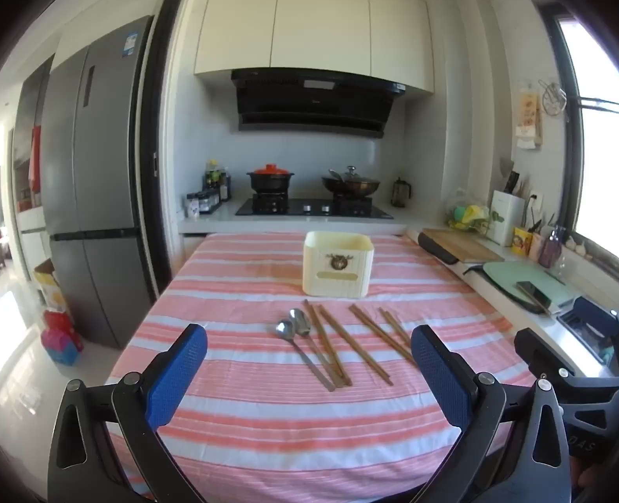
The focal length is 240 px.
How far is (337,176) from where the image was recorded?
1.02 m

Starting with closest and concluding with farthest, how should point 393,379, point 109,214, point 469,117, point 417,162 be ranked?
point 393,379 → point 109,214 → point 469,117 → point 417,162

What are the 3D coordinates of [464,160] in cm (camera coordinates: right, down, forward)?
(82.7, -49.5, 103.9)

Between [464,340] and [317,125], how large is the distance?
1.31m

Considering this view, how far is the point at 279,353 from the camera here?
0.40 metres

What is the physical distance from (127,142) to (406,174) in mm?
1573

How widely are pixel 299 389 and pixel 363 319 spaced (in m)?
0.22

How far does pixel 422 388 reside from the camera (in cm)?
31.7

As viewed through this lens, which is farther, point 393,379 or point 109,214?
point 109,214

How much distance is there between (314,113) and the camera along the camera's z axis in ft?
4.02

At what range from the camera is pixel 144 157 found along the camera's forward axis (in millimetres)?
745

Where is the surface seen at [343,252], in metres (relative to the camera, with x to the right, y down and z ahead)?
(0.075, 0.001, 0.533)

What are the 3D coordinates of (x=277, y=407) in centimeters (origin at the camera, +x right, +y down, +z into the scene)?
(-4.5, 22.0, 28.9)

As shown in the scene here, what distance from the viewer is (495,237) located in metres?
0.91

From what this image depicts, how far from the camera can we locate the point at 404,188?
142.1 cm

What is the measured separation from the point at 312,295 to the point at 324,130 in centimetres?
112.4

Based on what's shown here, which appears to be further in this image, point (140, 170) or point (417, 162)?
point (417, 162)

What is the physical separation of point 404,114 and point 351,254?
138.6 centimetres

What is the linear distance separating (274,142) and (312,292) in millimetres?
1152

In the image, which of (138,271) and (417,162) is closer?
(138,271)

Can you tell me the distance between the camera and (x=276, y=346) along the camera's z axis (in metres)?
0.41

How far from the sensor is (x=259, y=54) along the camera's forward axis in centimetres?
86.5

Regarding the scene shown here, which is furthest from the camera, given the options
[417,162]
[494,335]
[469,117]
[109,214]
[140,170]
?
[417,162]
